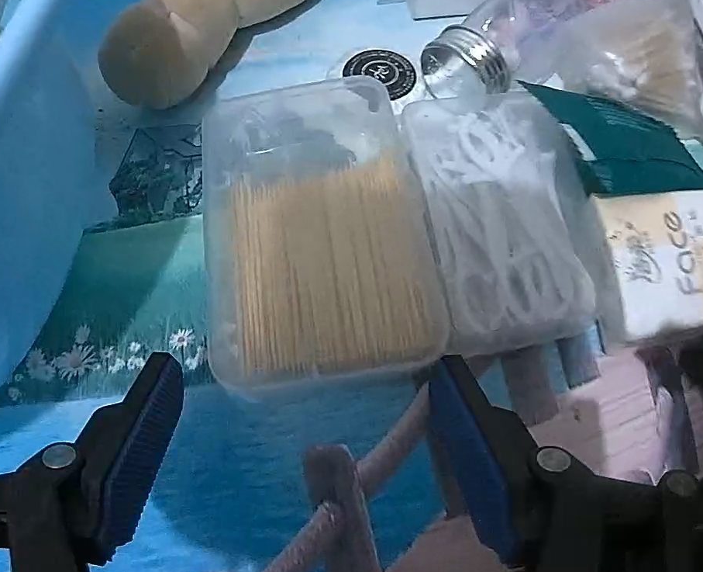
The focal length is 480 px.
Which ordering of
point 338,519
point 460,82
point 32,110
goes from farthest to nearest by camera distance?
point 460,82 > point 338,519 > point 32,110

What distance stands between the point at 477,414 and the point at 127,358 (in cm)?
11.1

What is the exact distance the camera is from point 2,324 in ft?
0.37

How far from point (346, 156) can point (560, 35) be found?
4.22 inches

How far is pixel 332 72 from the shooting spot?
174mm

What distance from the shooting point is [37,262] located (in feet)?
0.40

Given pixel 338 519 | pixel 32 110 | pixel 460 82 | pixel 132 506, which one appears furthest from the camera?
pixel 460 82

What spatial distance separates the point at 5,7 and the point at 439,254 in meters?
0.17

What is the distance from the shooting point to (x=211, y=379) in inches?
5.50

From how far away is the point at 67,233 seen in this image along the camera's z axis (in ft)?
0.45

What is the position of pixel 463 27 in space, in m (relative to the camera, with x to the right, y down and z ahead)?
(0.043, -0.093, 0.153)

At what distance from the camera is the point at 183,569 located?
0.12 meters

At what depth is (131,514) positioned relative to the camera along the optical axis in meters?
0.07

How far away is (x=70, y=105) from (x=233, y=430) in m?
0.12

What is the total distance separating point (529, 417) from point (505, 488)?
0.211 feet

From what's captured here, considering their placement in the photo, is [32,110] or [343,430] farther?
[343,430]

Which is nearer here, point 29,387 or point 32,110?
point 32,110

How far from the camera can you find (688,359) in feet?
0.44

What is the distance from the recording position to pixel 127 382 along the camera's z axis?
14.0cm

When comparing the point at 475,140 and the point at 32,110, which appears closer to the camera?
the point at 32,110

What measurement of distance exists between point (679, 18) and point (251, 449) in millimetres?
240

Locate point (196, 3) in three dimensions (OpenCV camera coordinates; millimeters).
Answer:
(-60, -111, 156)

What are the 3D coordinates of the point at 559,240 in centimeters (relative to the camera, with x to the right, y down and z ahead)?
(6.2, -1.2, 13.0)
